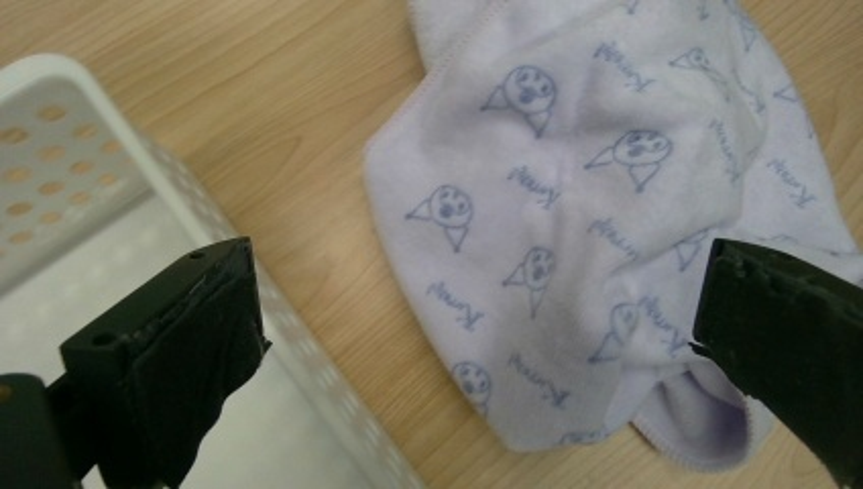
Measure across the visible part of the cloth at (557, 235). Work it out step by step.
True size ~ 22.0 cm
Edges: (381, 235), (849, 235)
Size in the image = 849 - 381 = 468 px
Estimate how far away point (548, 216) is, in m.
0.178
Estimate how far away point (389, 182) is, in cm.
20.2
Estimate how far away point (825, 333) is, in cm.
6.4
